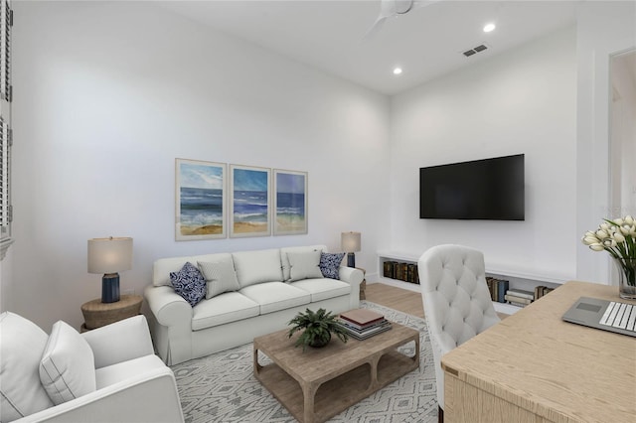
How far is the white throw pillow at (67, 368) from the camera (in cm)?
120.2
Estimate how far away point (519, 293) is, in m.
3.691
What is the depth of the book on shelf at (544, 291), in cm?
352.1
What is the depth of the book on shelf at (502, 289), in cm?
384.6
